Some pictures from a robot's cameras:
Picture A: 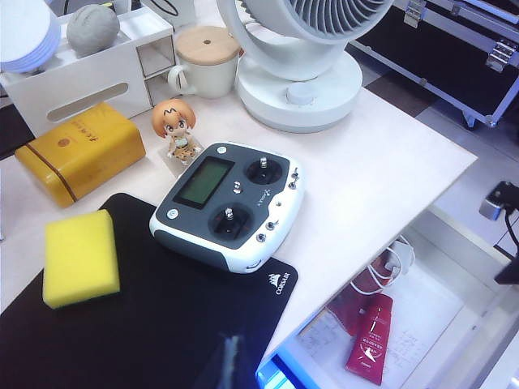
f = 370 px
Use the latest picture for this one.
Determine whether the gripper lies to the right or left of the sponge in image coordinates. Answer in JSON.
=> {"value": "right"}
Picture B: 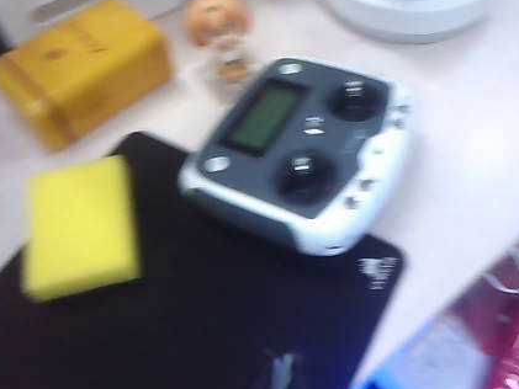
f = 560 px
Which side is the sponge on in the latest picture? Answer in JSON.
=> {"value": "left"}
